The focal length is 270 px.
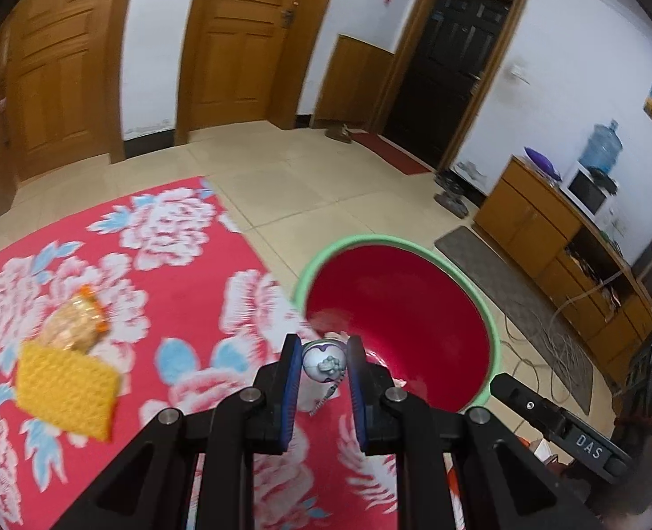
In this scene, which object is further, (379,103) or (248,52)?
(379,103)

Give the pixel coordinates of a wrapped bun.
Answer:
(73, 323)

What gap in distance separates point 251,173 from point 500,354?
144.5 centimetres

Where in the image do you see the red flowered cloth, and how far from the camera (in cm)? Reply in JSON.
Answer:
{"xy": [175, 263], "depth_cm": 23.1}

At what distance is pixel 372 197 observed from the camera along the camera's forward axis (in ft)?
5.10

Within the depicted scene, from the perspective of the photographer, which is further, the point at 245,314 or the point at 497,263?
the point at 497,263

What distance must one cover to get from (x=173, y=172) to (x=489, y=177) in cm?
224.9

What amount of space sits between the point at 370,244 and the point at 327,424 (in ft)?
0.74

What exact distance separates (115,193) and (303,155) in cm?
119.9

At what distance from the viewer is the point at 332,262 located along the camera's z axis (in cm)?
31.5

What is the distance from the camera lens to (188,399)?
0.509 feet

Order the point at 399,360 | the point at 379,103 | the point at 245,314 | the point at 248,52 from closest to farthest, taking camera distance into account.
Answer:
the point at 245,314, the point at 399,360, the point at 248,52, the point at 379,103

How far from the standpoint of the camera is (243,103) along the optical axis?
1818 millimetres

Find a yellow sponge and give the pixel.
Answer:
(66,390)

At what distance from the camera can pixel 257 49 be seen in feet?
4.97

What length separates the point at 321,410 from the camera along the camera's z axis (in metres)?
0.18

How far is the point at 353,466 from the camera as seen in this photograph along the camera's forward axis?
151 mm

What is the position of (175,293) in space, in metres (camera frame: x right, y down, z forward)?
(-0.130, 0.023, 0.210)

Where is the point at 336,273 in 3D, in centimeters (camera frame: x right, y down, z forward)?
(1.2, 1.0, 33.7)

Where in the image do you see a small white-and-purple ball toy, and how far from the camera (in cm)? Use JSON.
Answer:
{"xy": [325, 362], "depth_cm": 11.0}

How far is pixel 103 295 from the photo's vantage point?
0.599 ft
